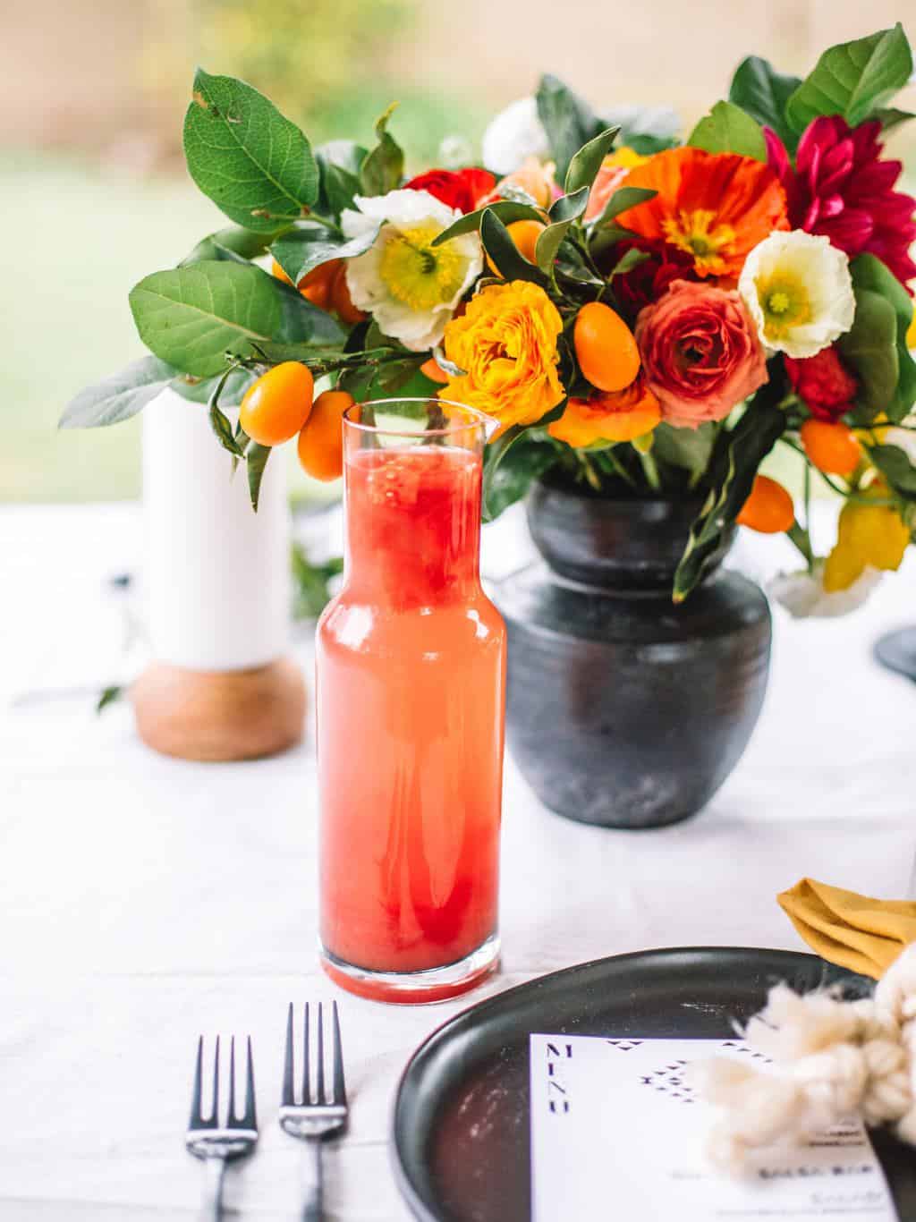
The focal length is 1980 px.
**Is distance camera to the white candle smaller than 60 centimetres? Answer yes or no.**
no

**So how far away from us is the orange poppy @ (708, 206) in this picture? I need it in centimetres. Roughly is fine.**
88

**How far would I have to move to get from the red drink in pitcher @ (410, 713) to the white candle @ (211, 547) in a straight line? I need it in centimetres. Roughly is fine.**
26

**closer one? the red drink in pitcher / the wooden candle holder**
red drink in pitcher

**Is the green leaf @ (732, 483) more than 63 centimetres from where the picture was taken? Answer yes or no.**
yes

